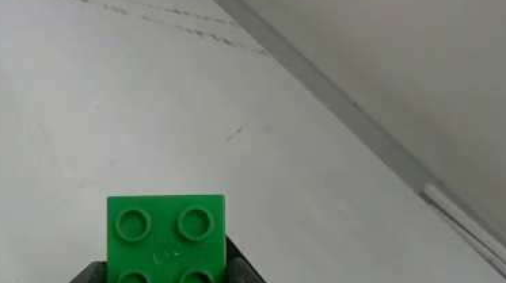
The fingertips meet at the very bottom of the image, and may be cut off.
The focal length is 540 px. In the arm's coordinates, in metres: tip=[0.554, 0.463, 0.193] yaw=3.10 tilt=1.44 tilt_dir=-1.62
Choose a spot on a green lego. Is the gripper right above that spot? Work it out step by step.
Green lego: at (166, 240)
Where the gripper would land: (169, 272)
Gap right in the picture ≈ -0.001 m
Gap up in the picture ≈ 0.005 m
Picture right, in the arm's axes = (cos(yaw), sin(yaw)) = (cos(3.10), sin(3.10)) = (-0.999, 0.042)
Picture up, in the arm's axes = (-sin(yaw), cos(yaw)) = (-0.042, -0.999)
Move = gap right × picture right + gap up × picture up = -0.001 × (-0.999, 0.042) + 0.005 × (-0.042, -0.999) = (0.001, -0.005) m
New position = tip + move = (0.554, 0.463) + (0.001, -0.005) = (0.555, 0.458) m
Distance to move = √(0.001² + (-0.005)²) = 0.005 m
Lined up (within 0.02 m)? 0.005 < 0.02, so yes
